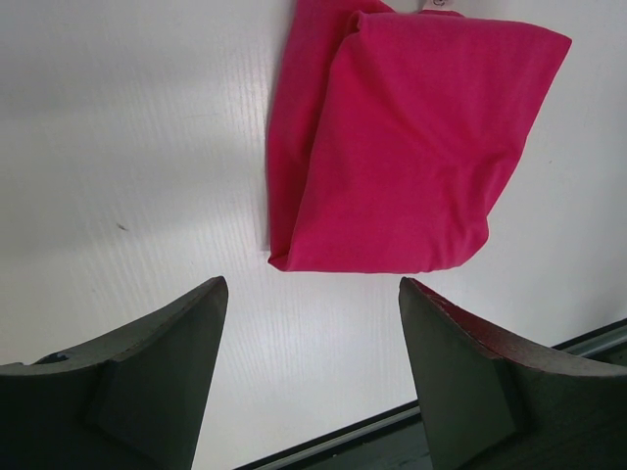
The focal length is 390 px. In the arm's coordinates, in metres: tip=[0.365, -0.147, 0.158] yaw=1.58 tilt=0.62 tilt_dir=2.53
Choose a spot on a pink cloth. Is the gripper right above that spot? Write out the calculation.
Pink cloth: at (404, 113)
Going straight down, the gripper lands at: (237, 193)
Offset right in the picture ≈ 0.096 m
Offset up in the picture ≈ 0.054 m
Picture right, in the arm's axes = (cos(yaw), sin(yaw)) = (cos(1.58), sin(1.58)) = (-0.009, 1.000)
Picture up, in the arm's axes = (-sin(yaw), cos(yaw)) = (-1.000, -0.009)
Move = offset right × picture right + offset up × picture up = 0.096 × (-0.009, 1.000) + 0.054 × (-1.000, -0.009) = (-0.055, 0.096) m
Goal = tip + move = (0.365, -0.147) + (-0.055, 0.096) = (0.310, -0.051) m
Distance to move = √((-0.055)² + 0.096²) = 0.111 m
Lined up (within 0.02 m)? 0.111 ≥ 0.02, so no
